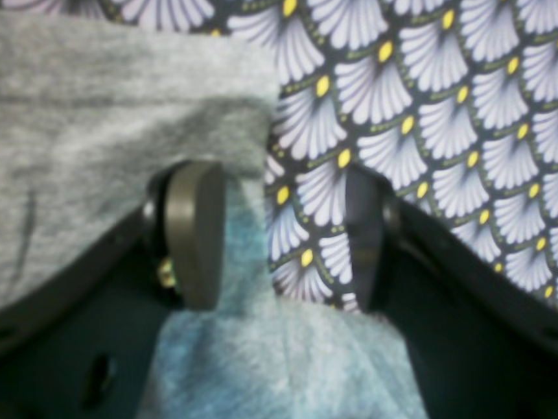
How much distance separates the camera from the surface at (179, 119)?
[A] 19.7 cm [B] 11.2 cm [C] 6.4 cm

B

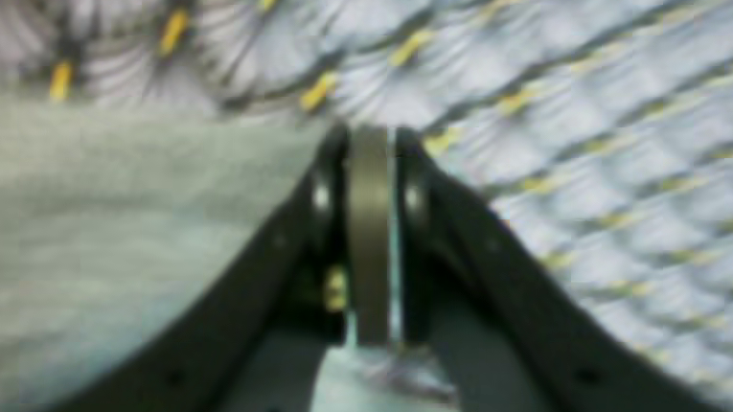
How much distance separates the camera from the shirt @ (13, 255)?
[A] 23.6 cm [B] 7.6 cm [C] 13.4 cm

C

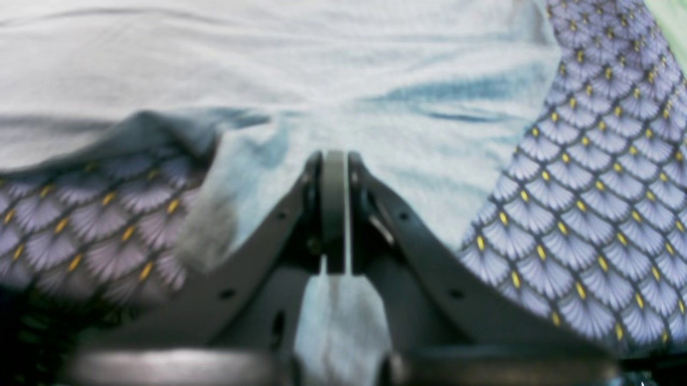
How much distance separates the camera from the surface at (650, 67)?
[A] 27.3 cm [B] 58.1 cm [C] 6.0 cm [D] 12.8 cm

A

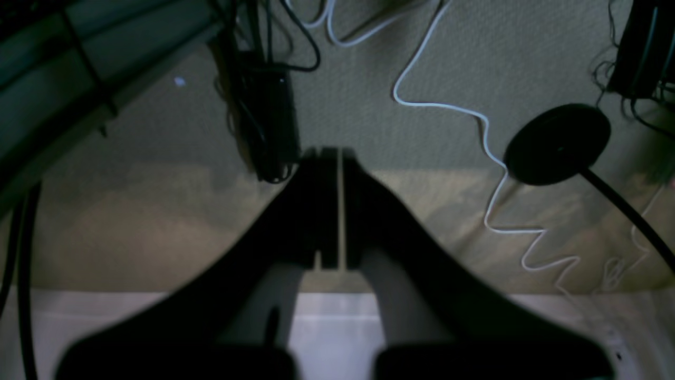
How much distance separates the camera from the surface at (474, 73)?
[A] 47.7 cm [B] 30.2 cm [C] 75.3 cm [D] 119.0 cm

B

